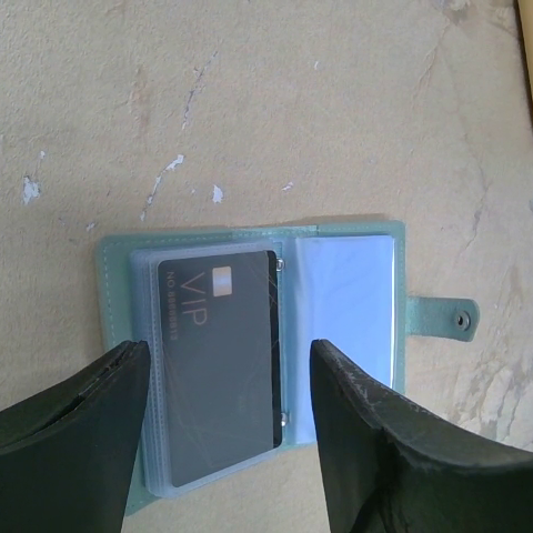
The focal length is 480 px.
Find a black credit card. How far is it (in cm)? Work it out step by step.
Position in the image: (217, 289)
Edges: (216, 256), (227, 466)
Span in the image = √((227 - 216)² + (466 - 256)²) = 210 px
Real span ≈ 8.4 cm
Depth = focal length × real span / span in the image = 480 × 8.4 / 210 = 19.2 cm
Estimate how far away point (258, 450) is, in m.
0.198
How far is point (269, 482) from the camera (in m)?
0.221
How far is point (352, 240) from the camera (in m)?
0.223
